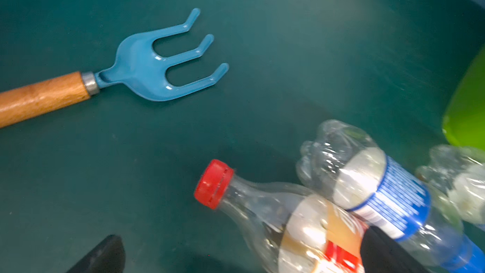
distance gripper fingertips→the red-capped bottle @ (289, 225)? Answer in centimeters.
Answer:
Approx. 6.8 centimeters
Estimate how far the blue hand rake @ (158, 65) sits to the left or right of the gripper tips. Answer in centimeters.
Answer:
Left 7.2 centimeters
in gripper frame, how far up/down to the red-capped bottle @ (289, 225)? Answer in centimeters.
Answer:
Down 4.4 centimeters
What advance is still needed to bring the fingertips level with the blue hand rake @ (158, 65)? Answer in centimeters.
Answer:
Approx. 14.7 centimeters
